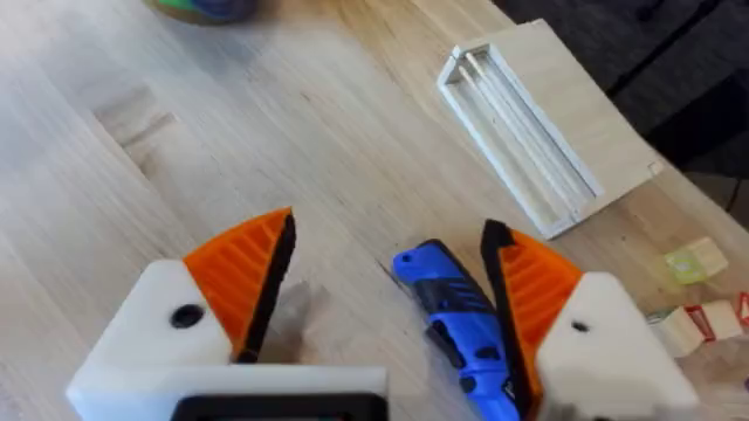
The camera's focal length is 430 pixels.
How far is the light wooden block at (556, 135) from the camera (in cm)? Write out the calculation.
Physical size ≈ 18.0 cm
Endpoints: (486, 36), (606, 205)
Size in the image = √((606 - 486)² + (205 - 36)²) = 207 px
Depth = focal length · physical size / size in the image = 430 · 18.0 / 207 = 37.4 cm
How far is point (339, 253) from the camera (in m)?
0.332
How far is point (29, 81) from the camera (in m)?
0.331
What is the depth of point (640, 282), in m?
0.381
